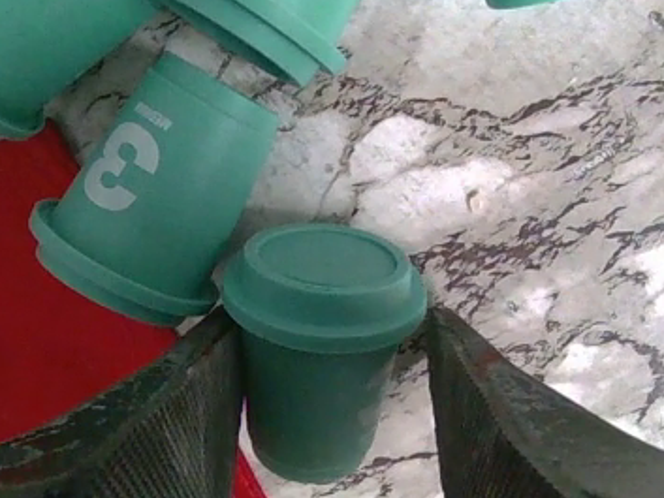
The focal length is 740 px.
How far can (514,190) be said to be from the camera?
5.57 inches

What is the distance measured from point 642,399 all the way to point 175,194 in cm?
10.2

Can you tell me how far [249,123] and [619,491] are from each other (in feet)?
0.28

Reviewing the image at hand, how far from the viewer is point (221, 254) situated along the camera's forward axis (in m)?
0.14

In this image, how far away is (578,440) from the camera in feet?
0.27

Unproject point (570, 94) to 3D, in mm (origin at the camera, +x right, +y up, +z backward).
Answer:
(44, 29, -135)

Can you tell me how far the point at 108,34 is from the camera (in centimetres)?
12.4

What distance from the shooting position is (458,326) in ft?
0.42

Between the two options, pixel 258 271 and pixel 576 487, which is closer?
pixel 576 487

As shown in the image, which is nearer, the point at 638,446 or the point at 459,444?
the point at 638,446

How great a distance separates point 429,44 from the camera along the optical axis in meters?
0.14

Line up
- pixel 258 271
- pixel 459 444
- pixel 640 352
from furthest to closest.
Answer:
pixel 640 352 → pixel 258 271 → pixel 459 444

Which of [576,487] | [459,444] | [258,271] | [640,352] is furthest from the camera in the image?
[640,352]

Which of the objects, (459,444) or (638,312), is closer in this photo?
(459,444)

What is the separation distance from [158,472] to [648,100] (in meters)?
0.11

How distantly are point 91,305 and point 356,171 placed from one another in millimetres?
64

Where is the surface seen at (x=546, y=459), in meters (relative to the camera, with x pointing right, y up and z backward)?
(0.022, -0.021, -0.075)

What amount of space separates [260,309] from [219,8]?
5.0 cm

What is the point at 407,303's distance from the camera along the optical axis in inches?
5.12

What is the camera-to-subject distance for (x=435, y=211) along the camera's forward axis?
0.14m

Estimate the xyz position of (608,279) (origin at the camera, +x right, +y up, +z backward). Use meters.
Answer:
(0.054, -0.006, -0.144)

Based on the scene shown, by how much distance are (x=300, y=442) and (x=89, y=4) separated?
8.6 centimetres

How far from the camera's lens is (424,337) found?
152 mm
